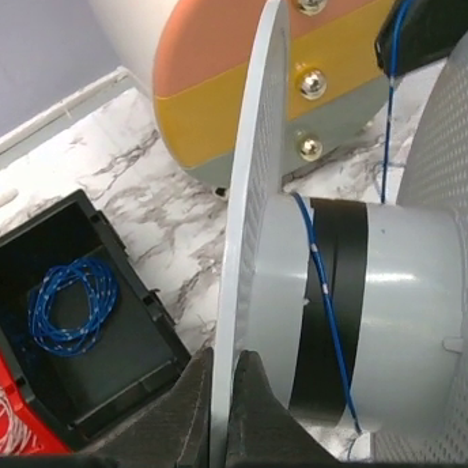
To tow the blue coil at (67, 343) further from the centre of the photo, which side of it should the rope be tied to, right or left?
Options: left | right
left
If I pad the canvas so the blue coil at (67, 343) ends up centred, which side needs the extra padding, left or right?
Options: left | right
left
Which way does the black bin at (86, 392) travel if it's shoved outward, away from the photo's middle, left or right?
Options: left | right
left
